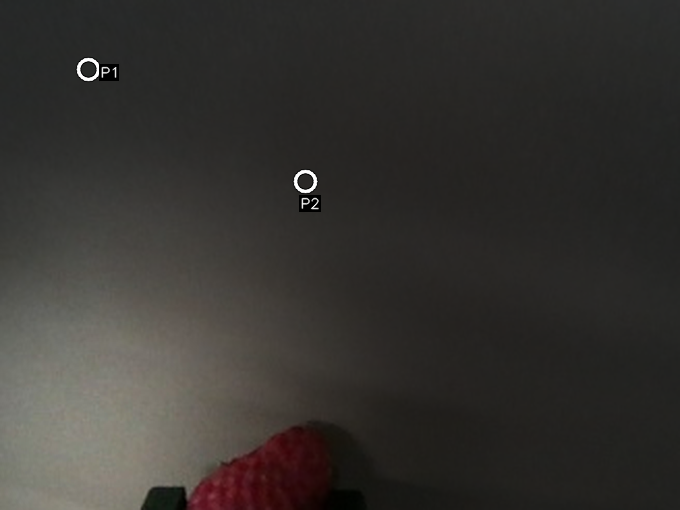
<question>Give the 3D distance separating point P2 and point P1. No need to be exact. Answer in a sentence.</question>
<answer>From point P2 to point P1 it is 4 centimetres.</answer>
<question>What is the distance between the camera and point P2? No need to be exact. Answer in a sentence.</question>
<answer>The estimated depth of point P2 from the camera is 14 centimetres.</answer>
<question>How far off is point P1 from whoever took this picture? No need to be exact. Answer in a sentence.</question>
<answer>From the lens, point P1 is about 14 centimetres away.</answer>
